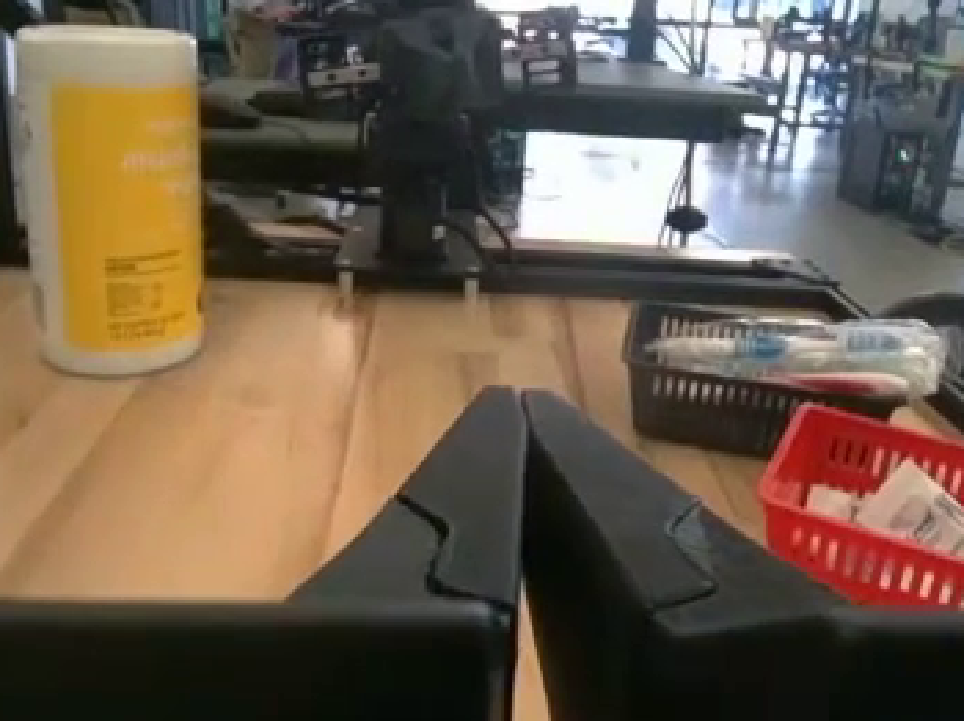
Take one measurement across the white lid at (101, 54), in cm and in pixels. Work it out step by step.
Real span: about 9.9 cm
Edges: (17, 56), (193, 53)
Apparent span = sqrt((193 - 17)^2 + (56 - 53)^2) = 176 px
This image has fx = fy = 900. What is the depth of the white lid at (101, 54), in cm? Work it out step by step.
Distance = focal length * real span / apparent span = 900 * 9.9 / 176 = 50.6 cm
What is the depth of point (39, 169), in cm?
53.3
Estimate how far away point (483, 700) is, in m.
0.036
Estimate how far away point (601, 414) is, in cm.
55.8
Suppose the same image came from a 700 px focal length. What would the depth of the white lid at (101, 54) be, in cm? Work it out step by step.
Distance = focal length * real span / apparent span = 700 * 9.9 / 176 = 39.4 cm
